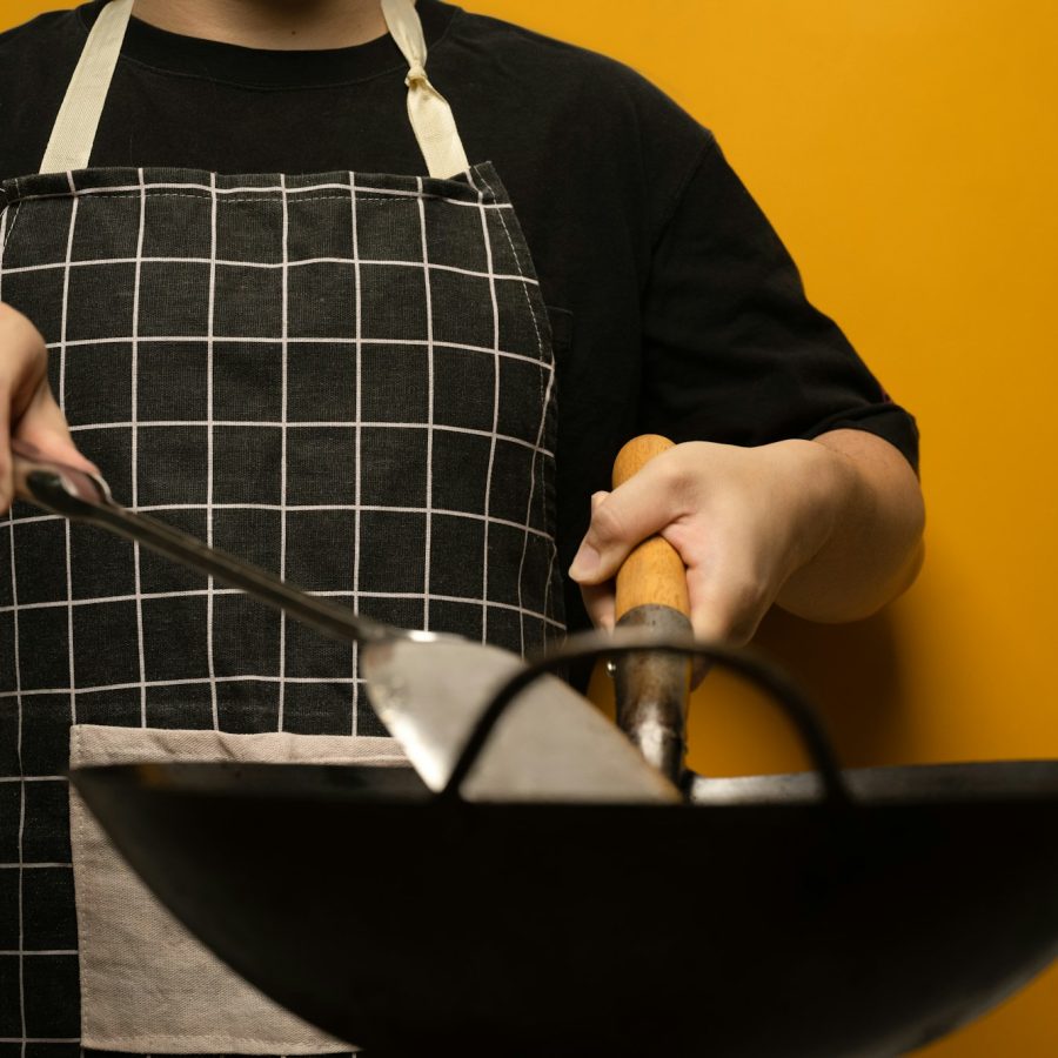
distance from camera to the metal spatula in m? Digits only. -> 0.844
